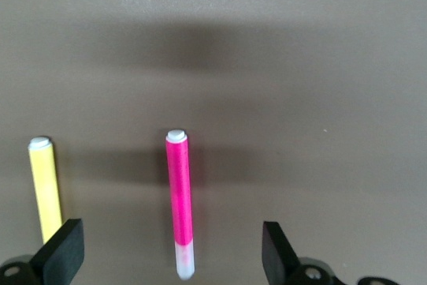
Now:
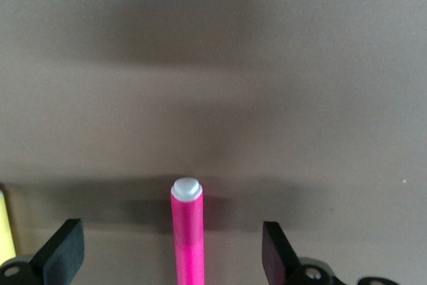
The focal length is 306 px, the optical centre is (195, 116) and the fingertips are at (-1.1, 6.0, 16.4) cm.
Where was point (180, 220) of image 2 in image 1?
[172, 160]
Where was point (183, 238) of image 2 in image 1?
[175, 176]
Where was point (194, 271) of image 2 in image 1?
[184, 203]
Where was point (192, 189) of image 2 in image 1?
[180, 134]
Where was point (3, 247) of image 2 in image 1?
[51, 193]
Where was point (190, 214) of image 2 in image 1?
[179, 154]
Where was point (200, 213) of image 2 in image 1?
[186, 153]
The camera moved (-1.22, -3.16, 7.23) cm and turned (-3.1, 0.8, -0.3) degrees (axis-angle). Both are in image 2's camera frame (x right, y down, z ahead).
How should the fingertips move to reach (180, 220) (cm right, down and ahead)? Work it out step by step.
In image 1: (172, 160)
Lens distortion: small
With the camera's turn undone = (172, 160) rotated by (3.1, -0.8, 0.3) degrees = (168, 143)
Disparity in y = 143 - 220 = -77 px
Pixels from centre = 143 - 116 = 27 px
Depth = (focal length · move down - pixels from centre · move ahead) / disparity = (306 · (-3.16) - 27 · 7.23) / (-77) = (-966.96 - 195.21) / (-77) = -1162.17 / (-77) = 15.1 cm
Right of the camera = (x - centre x) · depth / focal length = (180 - 195) · 15.1 / 306 = -0.7 cm
Down from the camera = (y - centre y) · depth / focal length = (220 - 116) · 15.1 / 306 = 5.1 cm
From the fingertips = (right, down, depth) - fingertips = (-0.7, 5.1, 15.1) - (-1.1, 6.0, 16.4) = (0.4, -0.9, -1.3) cm
If I closed now, would that point be between the fingertips? yes
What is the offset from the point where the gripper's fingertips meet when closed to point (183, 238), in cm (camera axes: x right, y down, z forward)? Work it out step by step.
In image 1: (175, 176)
Lens distortion: small
With the camera's turn undone = (175, 176) rotated by (3.1, -0.8, 0.3) degrees = (171, 159)
Disparity in y = 159 - 238 = -79 px
Pixels from centre = 159 - 116 = 43 px
Depth = (focal length · move down - pixels from centre · move ahead) / disparity = (306 · (-3.16) - 43 · 7.23) / (-79) = (-966.96 - 310.89) / (-79) = -1277.85 / (-79) = 16.2 cm
Right of the camera = (x - centre x) · depth / focal length = (183 - 195) · 16.2 / 306 = -0.6 cm
Down from the camera = (y - centre y) · depth / focal length = (238 - 116) · 16.2 / 306 = 6.5 cm
From the fingertips = (right, down, depth) - fingertips = (-0.6, 6.5, 16.2) - (-1.1, 6.0, 16.4) = (0.5, 0.5, -0.2) cm
If I closed now, would that point be between the fingertips? yes
